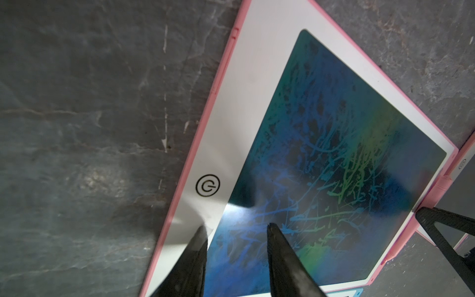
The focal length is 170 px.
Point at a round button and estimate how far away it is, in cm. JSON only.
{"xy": [208, 184], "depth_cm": 8.9}
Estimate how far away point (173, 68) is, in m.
0.07
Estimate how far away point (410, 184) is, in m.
0.17
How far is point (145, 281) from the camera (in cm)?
9.6
